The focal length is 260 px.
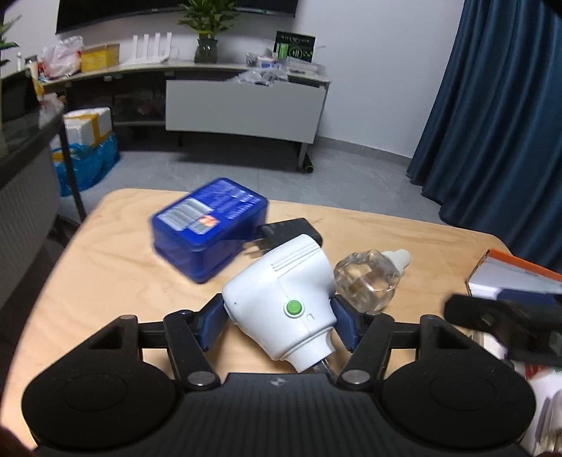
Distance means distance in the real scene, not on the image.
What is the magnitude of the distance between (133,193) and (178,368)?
251mm

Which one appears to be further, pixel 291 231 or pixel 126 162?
pixel 126 162

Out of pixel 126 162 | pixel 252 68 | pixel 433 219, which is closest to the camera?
pixel 252 68

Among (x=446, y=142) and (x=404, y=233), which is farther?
(x=446, y=142)

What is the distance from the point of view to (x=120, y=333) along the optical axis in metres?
0.080

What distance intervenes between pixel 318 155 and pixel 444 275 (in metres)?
1.238

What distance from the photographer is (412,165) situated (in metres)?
1.373

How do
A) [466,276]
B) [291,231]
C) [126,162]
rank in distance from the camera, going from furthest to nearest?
[126,162]
[466,276]
[291,231]

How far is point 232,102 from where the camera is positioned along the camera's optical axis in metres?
0.865

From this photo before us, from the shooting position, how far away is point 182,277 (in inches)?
7.50

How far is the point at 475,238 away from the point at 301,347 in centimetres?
36.1

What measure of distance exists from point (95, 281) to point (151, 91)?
109.6cm

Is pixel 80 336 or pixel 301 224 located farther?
pixel 301 224

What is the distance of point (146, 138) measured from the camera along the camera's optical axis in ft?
3.982

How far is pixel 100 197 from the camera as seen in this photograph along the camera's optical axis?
81.3 cm

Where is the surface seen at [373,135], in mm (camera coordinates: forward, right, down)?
(1422, 563, -640)

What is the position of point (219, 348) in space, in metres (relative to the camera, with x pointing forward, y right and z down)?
(0.155, -0.038, 0.068)

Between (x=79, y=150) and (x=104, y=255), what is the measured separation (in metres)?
0.880

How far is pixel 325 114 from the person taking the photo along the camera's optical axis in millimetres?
1351

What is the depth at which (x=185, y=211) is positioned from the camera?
200 mm

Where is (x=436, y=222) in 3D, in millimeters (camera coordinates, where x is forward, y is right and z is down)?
(1121, 764, -94)

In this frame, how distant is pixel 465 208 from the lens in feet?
3.444
